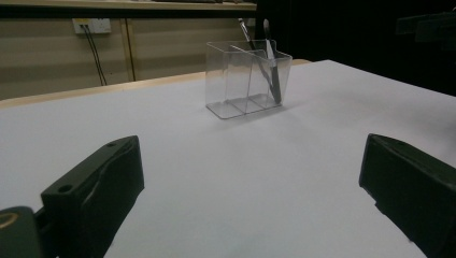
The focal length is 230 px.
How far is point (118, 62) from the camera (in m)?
1.388
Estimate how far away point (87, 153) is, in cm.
26.5
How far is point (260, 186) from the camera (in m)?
0.239
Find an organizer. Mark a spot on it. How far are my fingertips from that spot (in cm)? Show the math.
Where the fingertips would meet: pixel (248, 144), depth ≈ 11.4 cm
Organizer: pixel (245, 76), depth ≈ 33.2 cm
Ahead = object depth − fingertip depth = 33.2 − 11.4 = 21.8 cm
Right of the fingertips ≈ 1.5 cm
Down from the fingertips ≈ -8.2 cm
Total distance = √(ahead² + right² + down²) = √(21.8² + 1.5² + (-8.2)²) = 23.3 cm
